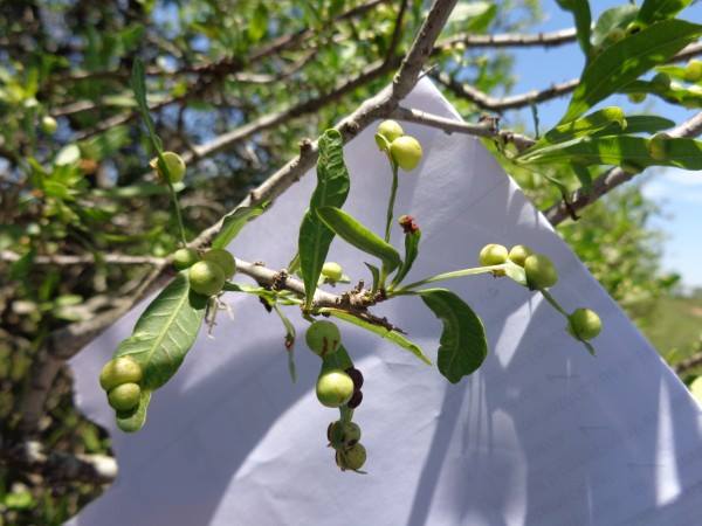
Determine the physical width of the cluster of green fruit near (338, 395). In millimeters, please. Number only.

13

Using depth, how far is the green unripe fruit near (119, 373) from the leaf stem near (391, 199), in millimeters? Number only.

95

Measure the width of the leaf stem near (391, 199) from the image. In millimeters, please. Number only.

2

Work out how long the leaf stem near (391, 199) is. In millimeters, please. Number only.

25

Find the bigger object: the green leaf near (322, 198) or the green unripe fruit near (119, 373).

green leaf

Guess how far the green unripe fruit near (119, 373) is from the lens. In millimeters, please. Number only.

219

